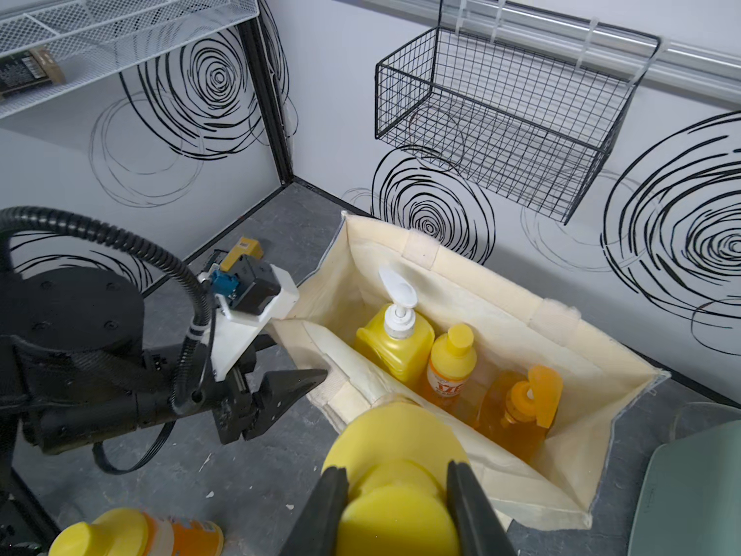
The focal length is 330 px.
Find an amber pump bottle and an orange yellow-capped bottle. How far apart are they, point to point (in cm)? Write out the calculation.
Amber pump bottle: pixel (521, 413), depth ≈ 33.5 cm
Orange yellow-capped bottle: pixel (452, 366), depth ≈ 37.3 cm
Offset across the image ≈ 7.3 cm
Depth offset = 37.3 - 33.5 = 3.8 cm
Straight-line distance = √(offset across the image² + depth offset²) = √(7.3² + 3.8²) = 8.2 cm
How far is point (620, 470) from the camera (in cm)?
51.0
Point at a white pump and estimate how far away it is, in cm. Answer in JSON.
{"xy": [400, 318], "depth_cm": 35.2}
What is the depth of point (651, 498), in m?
0.453
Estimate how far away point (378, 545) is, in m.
0.072
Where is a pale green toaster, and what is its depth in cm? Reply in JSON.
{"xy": [697, 509], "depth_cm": 37.6}
